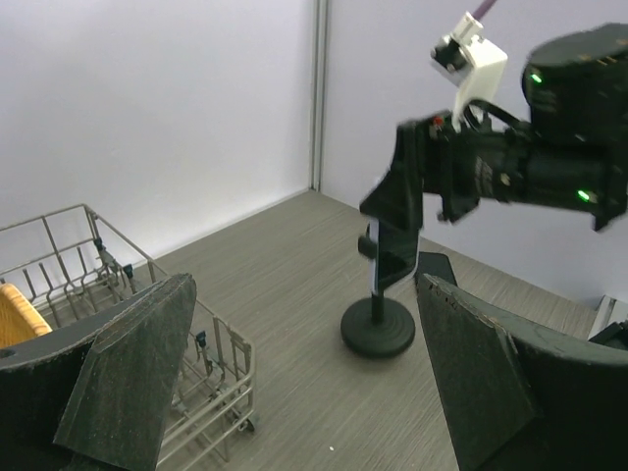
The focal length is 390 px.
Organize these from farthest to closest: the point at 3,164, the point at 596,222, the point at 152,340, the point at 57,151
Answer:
the point at 57,151 → the point at 3,164 → the point at 596,222 → the point at 152,340

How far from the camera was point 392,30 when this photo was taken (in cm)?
78.7

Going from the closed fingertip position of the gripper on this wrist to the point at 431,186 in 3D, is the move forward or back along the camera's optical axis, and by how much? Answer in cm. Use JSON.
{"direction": "forward", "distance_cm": 18.2}

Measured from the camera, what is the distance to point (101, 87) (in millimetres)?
611

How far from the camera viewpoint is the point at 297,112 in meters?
0.966

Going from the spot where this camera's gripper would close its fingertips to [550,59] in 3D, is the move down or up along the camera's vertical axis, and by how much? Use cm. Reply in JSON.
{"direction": "up", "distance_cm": 12.4}

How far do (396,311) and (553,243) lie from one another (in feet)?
1.239

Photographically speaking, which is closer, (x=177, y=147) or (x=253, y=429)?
(x=253, y=429)

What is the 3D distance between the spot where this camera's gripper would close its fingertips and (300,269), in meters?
0.616

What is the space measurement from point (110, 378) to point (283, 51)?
89.1cm

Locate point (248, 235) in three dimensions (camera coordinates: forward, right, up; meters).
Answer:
(0.864, -0.148, 0.006)

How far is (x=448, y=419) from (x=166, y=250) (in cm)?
77.9

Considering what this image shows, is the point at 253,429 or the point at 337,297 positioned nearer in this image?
the point at 253,429

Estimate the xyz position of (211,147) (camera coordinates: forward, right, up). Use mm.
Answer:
(817, -220, 191)

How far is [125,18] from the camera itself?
1.958 feet

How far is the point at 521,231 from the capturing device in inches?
30.35

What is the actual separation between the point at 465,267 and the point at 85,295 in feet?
2.355

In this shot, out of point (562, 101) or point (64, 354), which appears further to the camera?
point (562, 101)

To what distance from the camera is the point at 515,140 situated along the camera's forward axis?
29.2cm

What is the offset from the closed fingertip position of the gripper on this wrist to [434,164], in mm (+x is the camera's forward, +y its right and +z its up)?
(169, 102, 79)

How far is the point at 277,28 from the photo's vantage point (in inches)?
32.31

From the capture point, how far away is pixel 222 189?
2.910 feet

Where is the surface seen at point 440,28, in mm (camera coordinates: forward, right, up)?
(721, 237, 394)

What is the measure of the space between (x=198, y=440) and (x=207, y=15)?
693 mm

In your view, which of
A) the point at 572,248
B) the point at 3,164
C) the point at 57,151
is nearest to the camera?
the point at 3,164

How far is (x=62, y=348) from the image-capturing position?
0.076 metres

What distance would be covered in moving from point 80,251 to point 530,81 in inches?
28.03
